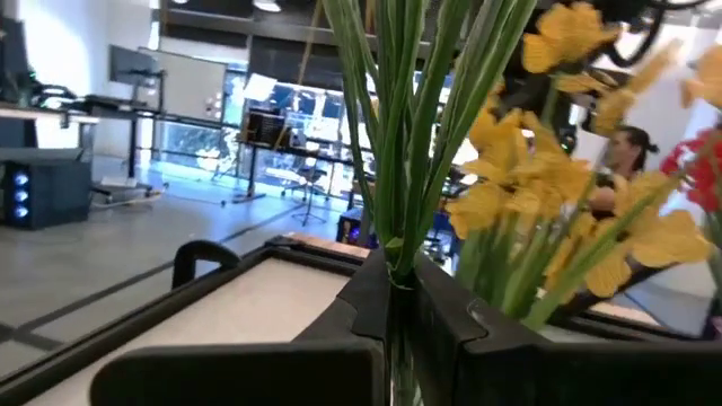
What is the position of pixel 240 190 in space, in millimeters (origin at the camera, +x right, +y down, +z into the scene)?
(-1501, -199, 4431)

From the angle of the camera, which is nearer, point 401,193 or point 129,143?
point 401,193

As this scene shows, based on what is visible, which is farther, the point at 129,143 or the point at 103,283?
the point at 129,143

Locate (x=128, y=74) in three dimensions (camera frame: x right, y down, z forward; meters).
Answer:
(-2.054, -1.141, 3.139)

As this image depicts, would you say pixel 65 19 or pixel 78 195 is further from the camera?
pixel 65 19

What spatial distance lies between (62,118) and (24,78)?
1.184 feet

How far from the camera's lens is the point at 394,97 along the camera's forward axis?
0.289ft

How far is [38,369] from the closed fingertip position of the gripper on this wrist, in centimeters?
35.8

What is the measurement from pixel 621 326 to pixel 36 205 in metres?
3.309

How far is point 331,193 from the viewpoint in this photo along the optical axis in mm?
4371

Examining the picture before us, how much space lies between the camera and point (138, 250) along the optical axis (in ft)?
8.207

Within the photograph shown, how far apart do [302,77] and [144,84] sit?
67.80 inches

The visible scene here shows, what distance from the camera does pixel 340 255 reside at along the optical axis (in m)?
0.699

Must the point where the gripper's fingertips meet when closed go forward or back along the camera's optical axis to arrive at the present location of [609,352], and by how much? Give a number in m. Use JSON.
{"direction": "back", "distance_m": 0.075}

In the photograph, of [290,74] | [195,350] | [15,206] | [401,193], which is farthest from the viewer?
[290,74]

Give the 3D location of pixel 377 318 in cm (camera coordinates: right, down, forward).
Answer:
(0.2, 2.0, 6.6)

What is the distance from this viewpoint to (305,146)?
13.668ft

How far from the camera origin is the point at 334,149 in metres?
4.198

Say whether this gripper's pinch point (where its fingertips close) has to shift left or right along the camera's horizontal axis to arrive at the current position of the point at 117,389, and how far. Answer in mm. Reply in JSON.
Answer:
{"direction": "left", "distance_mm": 35}

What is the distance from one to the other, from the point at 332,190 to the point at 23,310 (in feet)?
9.908

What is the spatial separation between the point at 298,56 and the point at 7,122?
9.151ft

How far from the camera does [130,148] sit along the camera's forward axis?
382.4 centimetres

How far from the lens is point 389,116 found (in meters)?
0.089

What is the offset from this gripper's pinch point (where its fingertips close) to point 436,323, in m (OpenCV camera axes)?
(0.003, 0.003, -0.040)

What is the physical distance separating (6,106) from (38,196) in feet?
2.034

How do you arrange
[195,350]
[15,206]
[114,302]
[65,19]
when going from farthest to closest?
[65,19]
[15,206]
[114,302]
[195,350]

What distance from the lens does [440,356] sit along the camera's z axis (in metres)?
0.067
